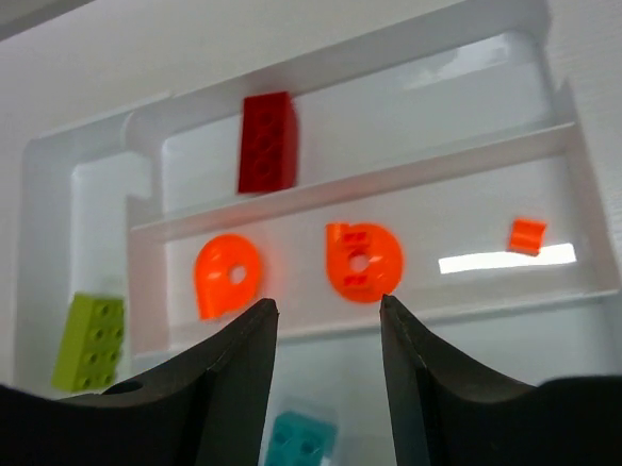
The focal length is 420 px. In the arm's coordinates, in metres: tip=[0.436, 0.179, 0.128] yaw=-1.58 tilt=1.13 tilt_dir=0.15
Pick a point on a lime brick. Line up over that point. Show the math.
Lime brick: at (88, 358)
Spot straight below the gripper: (390, 322)
Error right in the image ≈ -0.191 m
Error up in the image ≈ -0.020 m
Image right, in the arm's axes = (cos(yaw), sin(yaw)) = (cos(-1.58), sin(-1.58)) = (-0.009, -1.000)
Image up, in the arm's axes = (-sin(yaw), cos(yaw)) = (1.000, -0.009)
Move = error right × image right + error up × image up = -0.191 × (-0.009, -1.000) + (-0.020) × (1.000, -0.009) = (-0.018, 0.191) m
Target = tip + move = (0.436, 0.179) + (-0.018, 0.191) = (0.418, 0.370) m
Distance to move = √((-0.018)² + 0.191²) = 0.192 m
Lined up before moving (within 0.02 m)? 0.192 ≥ 0.02, so no
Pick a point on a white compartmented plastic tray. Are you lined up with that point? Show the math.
White compartmented plastic tray: at (453, 184)
Spot straight below the gripper: (390, 322)
Error right in the image ≈ 0.040 m
Error up in the image ≈ 0.075 m
Image right, in the arm's axes = (cos(yaw), sin(yaw)) = (cos(-1.58), sin(-1.58)) = (-0.009, -1.000)
Image up, in the arm's axes = (-sin(yaw), cos(yaw)) = (1.000, -0.009)
Move = error right × image right + error up × image up = 0.040 × (-0.009, -1.000) + 0.075 × (1.000, -0.009) = (0.075, -0.041) m
Target = tip + move = (0.436, 0.179) + (0.075, -0.041) = (0.511, 0.138) m
Distance to move = √(0.075² + (-0.041)²) = 0.085 m
Lined up (within 0.02 m)? 0.085 ≥ 0.02, so no
